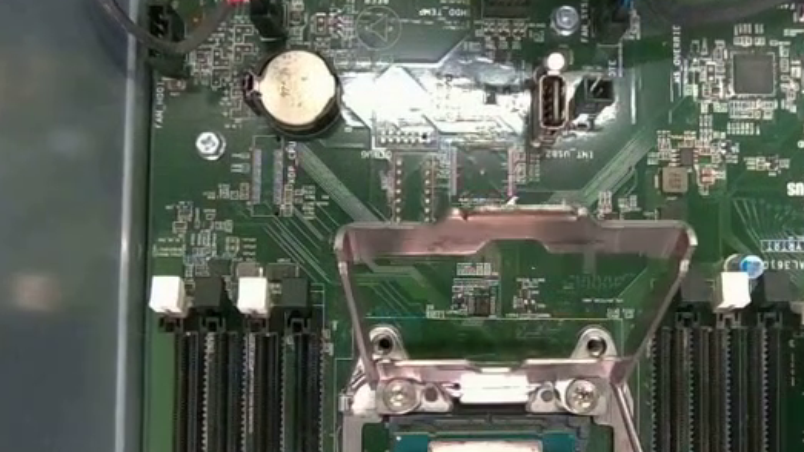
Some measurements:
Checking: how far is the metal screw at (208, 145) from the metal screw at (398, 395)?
Approximately 83 mm.
